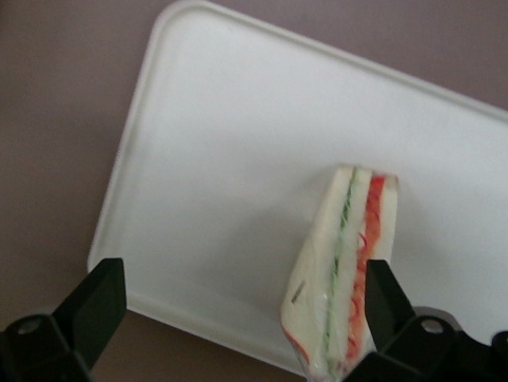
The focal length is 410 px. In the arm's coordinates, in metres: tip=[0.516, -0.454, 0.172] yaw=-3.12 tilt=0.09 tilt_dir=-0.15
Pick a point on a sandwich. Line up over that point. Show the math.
Sandwich: at (347, 272)
Spot straight below the gripper: (281, 168)
Gap right in the picture ≈ 0.049 m
Gap up in the picture ≈ -0.061 m
Picture right, in the arm's axes = (cos(yaw), sin(yaw)) = (cos(-3.12), sin(-3.12)) = (-1.000, -0.022)
Picture up, in the arm's axes = (-sin(yaw), cos(yaw)) = (0.022, -1.000)
Move = gap right · picture right + gap up · picture up = 0.049 · (-1.000, -0.022) + (-0.061) · (0.022, -1.000) = (-0.050, 0.060) m
Goal = tip + move = (0.516, -0.454) + (-0.050, 0.060) = (0.466, -0.394) m
Length of the move = √((-0.050)² + 0.060²) = 0.078 m
Lined up to begin with (within 0.02 m)? 0.078 ≥ 0.02, so no
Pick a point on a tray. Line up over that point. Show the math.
Tray: at (225, 149)
Spot straight below the gripper: (281, 168)
Gap right in the picture ≈ -0.045 m
Gap up in the picture ≈ 0.015 m
Picture right, in the arm's axes = (cos(yaw), sin(yaw)) = (cos(-3.12), sin(-3.12)) = (-1.000, -0.022)
Picture up, in the arm's axes = (-sin(yaw), cos(yaw)) = (0.022, -1.000)
Move = gap right · picture right + gap up · picture up = -0.045 · (-1.000, -0.022) + 0.015 · (0.022, -1.000) = (0.045, -0.014) m
Goal = tip + move = (0.516, -0.454) + (0.045, -0.014) = (0.561, -0.468) m
Length of the move = √(0.045² + (-0.014)²) = 0.047 m
Lined up to begin with (within 0.02 m)? 0.047 ≥ 0.02, so no
